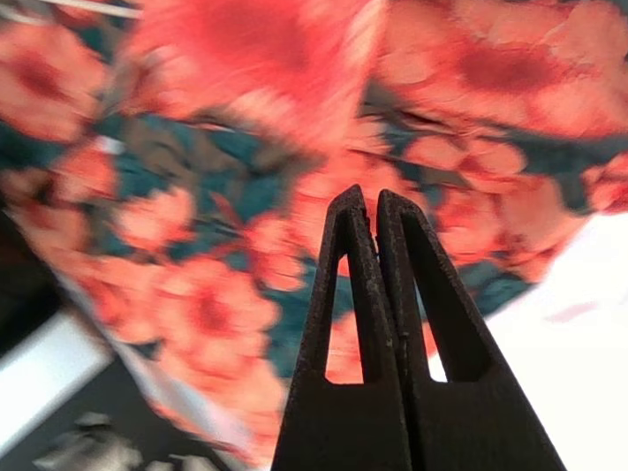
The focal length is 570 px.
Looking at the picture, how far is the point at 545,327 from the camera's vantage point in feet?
1.512

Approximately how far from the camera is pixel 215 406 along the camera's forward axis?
19.70 inches

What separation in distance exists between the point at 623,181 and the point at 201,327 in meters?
0.362

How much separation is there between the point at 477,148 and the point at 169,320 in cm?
29.2

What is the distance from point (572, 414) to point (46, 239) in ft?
1.551

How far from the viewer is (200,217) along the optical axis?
468mm

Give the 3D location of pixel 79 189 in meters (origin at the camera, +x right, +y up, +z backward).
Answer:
(-0.194, 0.038, -0.481)

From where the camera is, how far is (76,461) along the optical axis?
0.492m

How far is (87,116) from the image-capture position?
0.466m

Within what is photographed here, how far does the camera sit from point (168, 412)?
502 mm

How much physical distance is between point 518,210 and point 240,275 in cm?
23.1

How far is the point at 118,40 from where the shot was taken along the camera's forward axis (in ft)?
1.461

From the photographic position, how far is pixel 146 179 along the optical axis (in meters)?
0.467

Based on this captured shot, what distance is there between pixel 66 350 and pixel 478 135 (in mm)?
381

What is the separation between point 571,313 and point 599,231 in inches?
2.75

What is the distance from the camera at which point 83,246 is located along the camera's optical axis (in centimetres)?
49.7

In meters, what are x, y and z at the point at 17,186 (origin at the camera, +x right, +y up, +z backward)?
(-0.255, 0.043, -0.497)

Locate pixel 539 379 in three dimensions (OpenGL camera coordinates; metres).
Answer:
(0.186, -0.118, -0.462)
